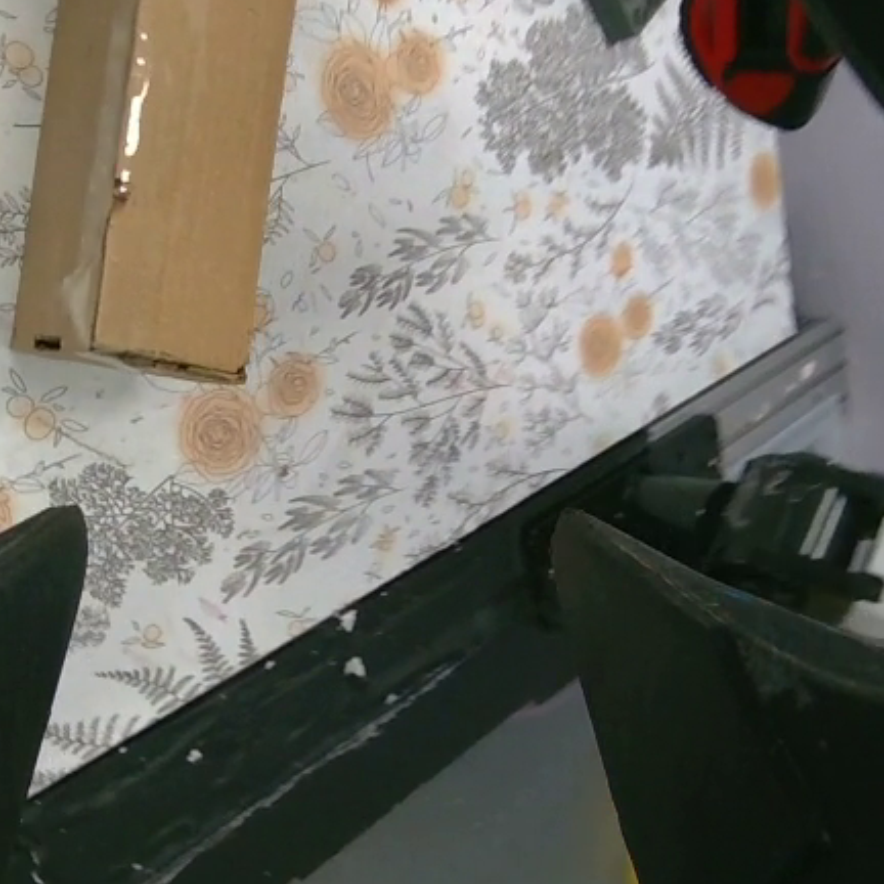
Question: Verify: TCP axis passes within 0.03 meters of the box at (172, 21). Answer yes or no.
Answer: No.

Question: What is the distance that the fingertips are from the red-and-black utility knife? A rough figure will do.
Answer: 0.17 meters.

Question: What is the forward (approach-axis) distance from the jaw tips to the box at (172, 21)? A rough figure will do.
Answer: 0.15 meters.

